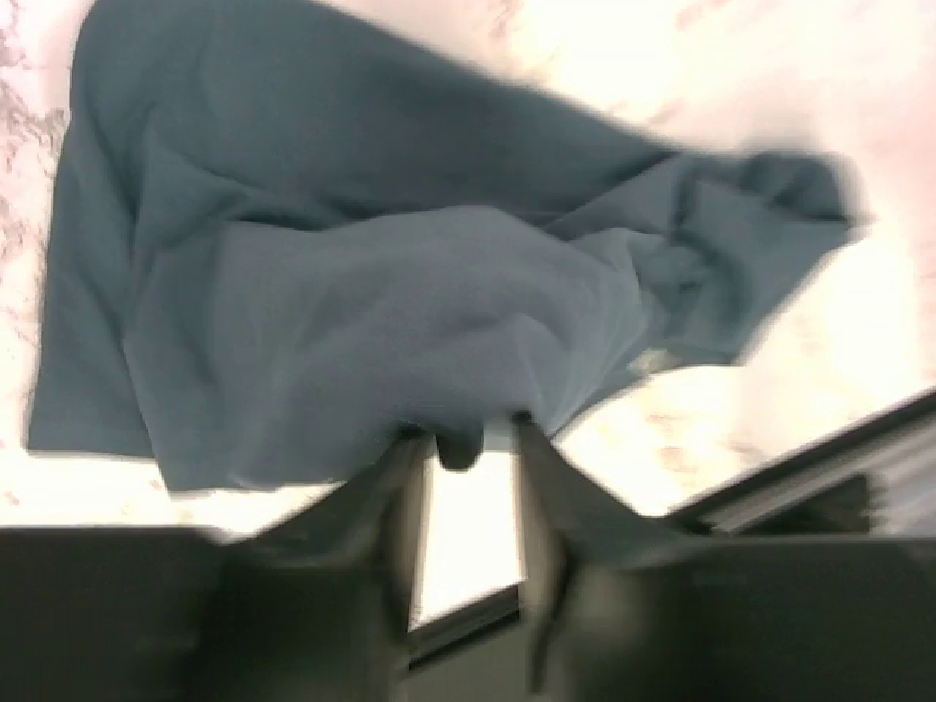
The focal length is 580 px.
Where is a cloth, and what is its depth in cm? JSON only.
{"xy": [297, 183], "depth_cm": 31.8}
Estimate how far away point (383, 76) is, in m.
0.321
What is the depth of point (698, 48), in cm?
38.1
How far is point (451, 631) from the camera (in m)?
0.416
